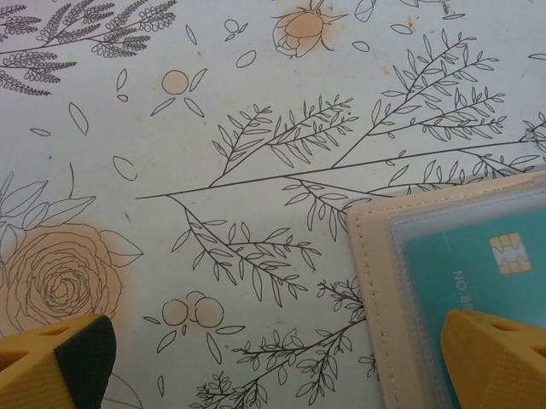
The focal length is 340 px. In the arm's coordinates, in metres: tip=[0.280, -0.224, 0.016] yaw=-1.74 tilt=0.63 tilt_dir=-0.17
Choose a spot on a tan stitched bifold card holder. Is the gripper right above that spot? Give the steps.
Tan stitched bifold card holder: pixel (408, 385)
Where the gripper would land: (276, 323)
Offset right in the image ≈ 0.040 m
Offset up in the image ≈ -0.019 m
Image right, in the arm's axes = (cos(yaw), sin(yaw)) = (cos(-1.74), sin(-1.74)) = (-0.168, -0.986)
Image up, in the arm's axes = (-sin(yaw), cos(yaw)) = (0.986, -0.168)
Move = offset right * image right + offset up * image up = 0.040 * (-0.168, -0.986) + (-0.019) * (0.986, -0.168) = (-0.025, -0.036) m
New position = tip + move = (0.280, -0.224) + (-0.025, -0.036) = (0.255, -0.260) m
Distance to move = sqrt((-0.025)^2 + (-0.036)^2) = 0.044 m
Lined up (within 0.02 m)? 0.044 >= 0.02, so no
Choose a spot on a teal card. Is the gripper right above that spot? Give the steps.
Teal card: pixel (486, 266)
Where the gripper would land: (276, 323)
Offset right in the image ≈ 0.064 m
Offset up in the image ≈ 0.016 m
Image right, in the arm's axes = (cos(yaw), sin(yaw)) = (cos(-1.74), sin(-1.74)) = (-0.168, -0.986)
Image up, in the arm's axes = (-sin(yaw), cos(yaw)) = (0.986, -0.168)
Move = offset right * image right + offset up * image up = 0.064 * (-0.168, -0.986) + 0.016 * (0.986, -0.168) = (0.005, -0.066) m
New position = tip + move = (0.280, -0.224) + (0.005, -0.066) = (0.285, -0.290) m
Distance to move = sqrt(0.005^2 + (-0.066)^2) = 0.066 m
Lined up (within 0.02 m)? 0.066 >= 0.02, so no
